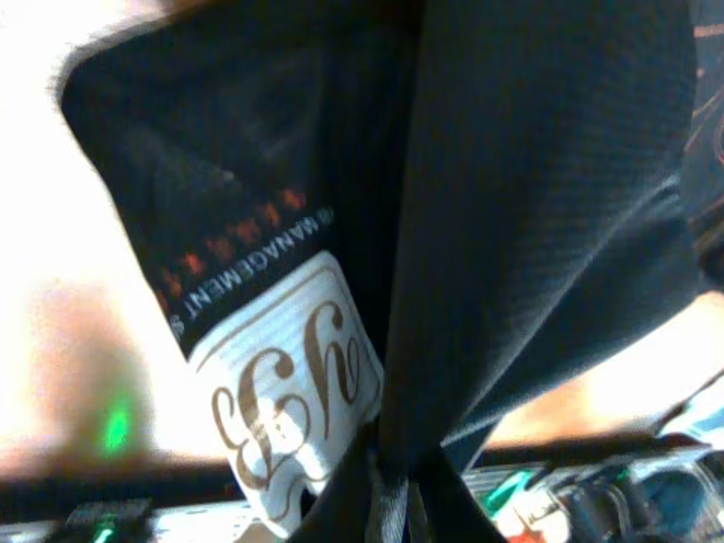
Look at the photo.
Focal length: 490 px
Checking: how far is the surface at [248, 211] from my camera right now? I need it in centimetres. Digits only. 18.4
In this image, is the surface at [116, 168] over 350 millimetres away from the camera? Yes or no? No
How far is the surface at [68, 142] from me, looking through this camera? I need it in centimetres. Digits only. 17.4
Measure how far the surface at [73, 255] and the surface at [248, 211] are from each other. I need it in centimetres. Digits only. 8.3
